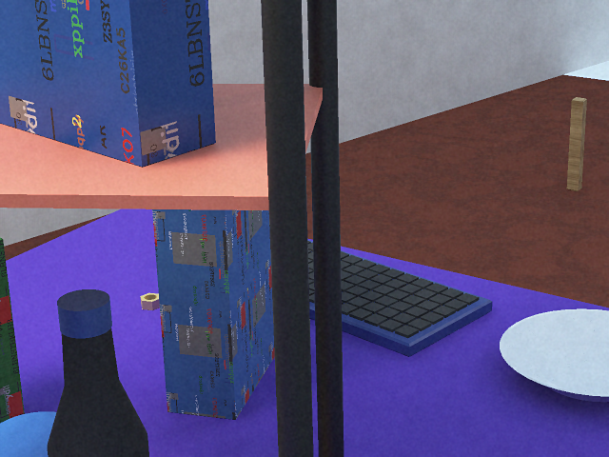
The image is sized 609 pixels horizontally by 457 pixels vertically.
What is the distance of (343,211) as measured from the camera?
3985mm

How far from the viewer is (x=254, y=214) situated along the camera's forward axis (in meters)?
1.056

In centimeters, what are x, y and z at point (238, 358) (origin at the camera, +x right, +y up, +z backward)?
(-5.6, -10.9, -104.0)

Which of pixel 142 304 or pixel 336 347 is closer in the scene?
pixel 336 347

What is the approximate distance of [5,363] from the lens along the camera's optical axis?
1.000 meters

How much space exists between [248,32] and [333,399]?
11.266 feet

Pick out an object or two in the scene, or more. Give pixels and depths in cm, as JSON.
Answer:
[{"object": "nut", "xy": [149, 302], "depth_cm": 125.1}]

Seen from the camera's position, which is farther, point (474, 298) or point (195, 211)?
point (474, 298)

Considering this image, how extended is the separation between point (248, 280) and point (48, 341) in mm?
254

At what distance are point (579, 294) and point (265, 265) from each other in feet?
7.827

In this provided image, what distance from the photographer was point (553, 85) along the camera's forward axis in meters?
5.357

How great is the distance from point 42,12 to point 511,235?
3175mm

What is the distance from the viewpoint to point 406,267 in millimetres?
1341

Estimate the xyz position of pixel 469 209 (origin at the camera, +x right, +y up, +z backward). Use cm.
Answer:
(53.0, 6.0, -397.2)

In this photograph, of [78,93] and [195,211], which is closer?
[78,93]

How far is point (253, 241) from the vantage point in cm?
105.9

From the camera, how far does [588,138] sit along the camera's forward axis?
15.221 ft

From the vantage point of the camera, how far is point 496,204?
4014mm
